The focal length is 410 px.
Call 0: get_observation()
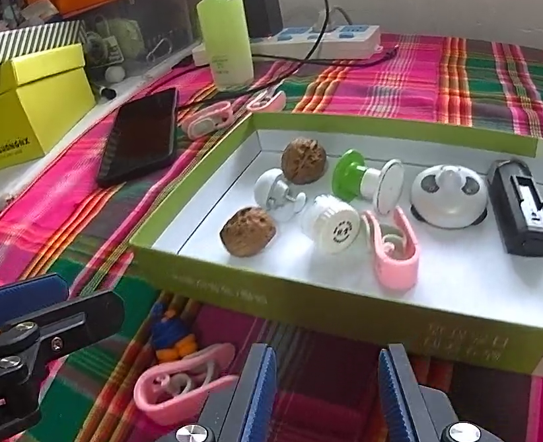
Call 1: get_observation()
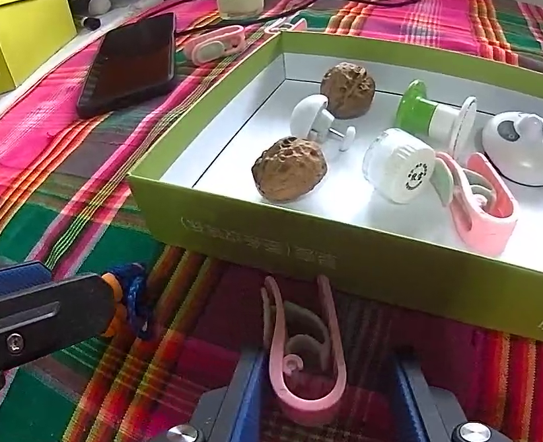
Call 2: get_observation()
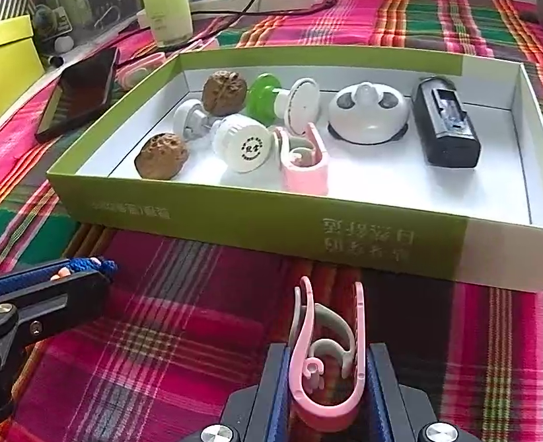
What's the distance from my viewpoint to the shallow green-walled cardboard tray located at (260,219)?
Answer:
15.7 cm
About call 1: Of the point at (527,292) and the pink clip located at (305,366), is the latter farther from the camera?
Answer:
Yes
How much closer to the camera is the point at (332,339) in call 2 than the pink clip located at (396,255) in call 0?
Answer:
7.0 cm
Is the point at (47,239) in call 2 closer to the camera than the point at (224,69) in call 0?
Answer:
Yes
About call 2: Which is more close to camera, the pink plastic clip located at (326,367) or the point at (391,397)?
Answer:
The point at (391,397)
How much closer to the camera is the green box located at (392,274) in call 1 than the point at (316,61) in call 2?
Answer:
13.1 cm
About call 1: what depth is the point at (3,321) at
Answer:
8.5 cm
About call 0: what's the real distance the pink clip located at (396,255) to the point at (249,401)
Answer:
12.4 cm
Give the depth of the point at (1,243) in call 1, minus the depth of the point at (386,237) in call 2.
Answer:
4.8 cm
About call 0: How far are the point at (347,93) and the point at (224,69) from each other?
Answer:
14.3 cm
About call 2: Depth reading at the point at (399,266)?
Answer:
14.8 cm
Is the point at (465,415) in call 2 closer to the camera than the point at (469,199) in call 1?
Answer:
Yes
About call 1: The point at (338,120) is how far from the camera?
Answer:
21.1 cm
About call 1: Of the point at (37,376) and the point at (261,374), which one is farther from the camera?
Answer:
The point at (37,376)
